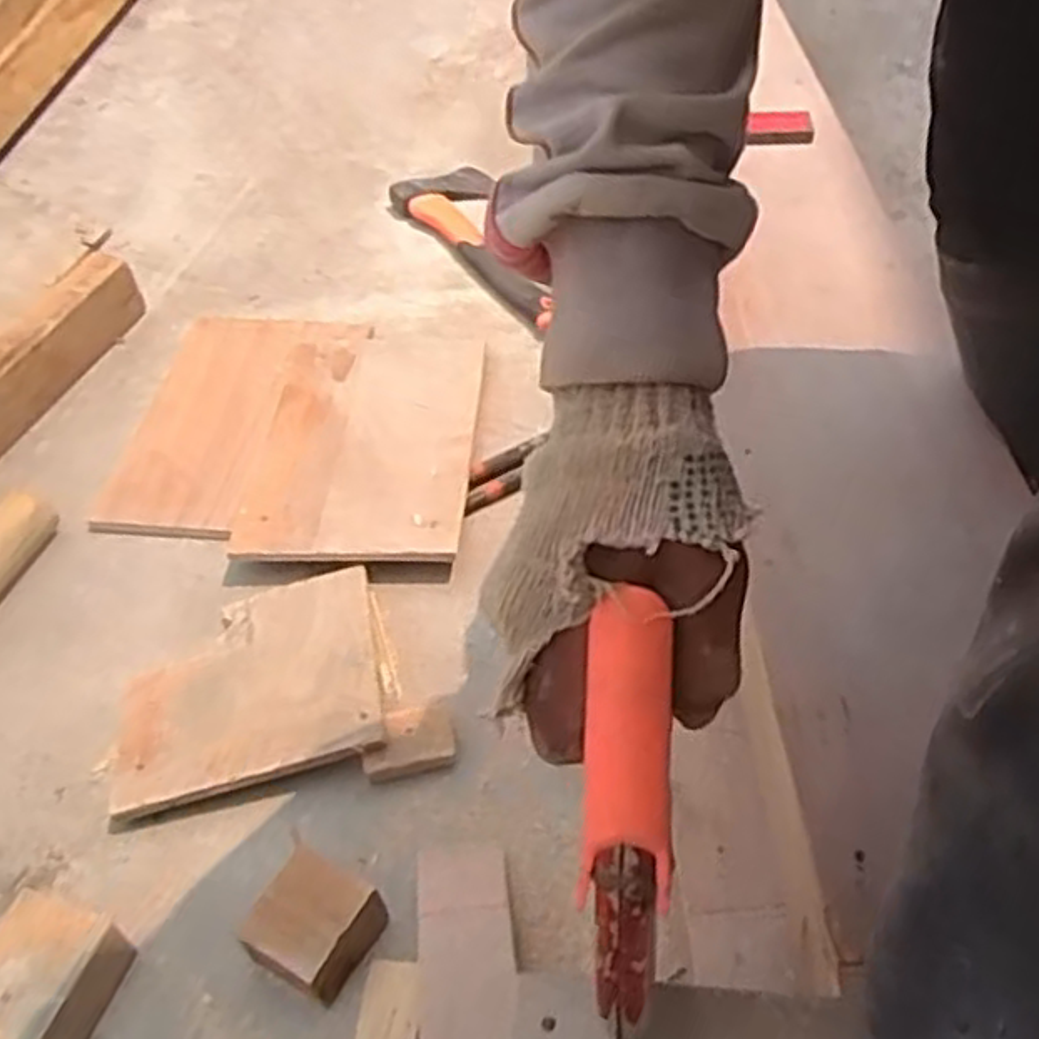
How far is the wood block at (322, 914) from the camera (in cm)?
67.3
